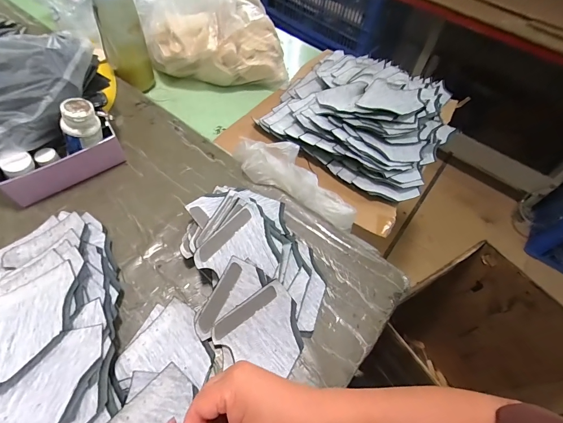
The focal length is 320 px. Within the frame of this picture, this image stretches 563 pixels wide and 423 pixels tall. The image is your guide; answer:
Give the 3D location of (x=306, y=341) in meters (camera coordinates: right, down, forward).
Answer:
(0.031, 0.162, 0.401)

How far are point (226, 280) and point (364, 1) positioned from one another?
134.5 centimetres

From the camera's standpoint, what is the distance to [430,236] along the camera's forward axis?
1.423m

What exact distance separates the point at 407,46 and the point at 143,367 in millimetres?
1589

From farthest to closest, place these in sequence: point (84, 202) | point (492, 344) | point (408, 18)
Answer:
point (408, 18)
point (492, 344)
point (84, 202)

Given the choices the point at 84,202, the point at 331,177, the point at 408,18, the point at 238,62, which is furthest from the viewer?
the point at 408,18

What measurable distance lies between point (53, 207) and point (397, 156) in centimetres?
58.3

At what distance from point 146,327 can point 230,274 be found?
12.1 cm

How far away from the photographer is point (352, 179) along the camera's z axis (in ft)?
1.913

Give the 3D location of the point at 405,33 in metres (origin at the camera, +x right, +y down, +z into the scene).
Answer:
(0.557, -0.806, 1.430)

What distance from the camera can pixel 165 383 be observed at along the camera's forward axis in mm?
343

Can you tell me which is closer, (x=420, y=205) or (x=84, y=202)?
(x=84, y=202)

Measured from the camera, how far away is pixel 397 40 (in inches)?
58.59

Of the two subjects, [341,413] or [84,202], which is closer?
[341,413]

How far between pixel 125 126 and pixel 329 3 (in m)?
1.200

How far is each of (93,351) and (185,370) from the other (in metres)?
0.102

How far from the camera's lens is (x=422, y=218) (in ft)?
4.780

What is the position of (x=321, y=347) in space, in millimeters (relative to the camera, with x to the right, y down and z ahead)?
(49, 168, 398)

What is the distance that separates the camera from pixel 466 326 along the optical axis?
2.734 feet

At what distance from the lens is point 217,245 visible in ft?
1.345

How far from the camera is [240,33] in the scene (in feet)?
2.126

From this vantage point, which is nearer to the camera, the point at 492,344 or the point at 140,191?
the point at 140,191

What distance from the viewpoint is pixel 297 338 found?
391mm
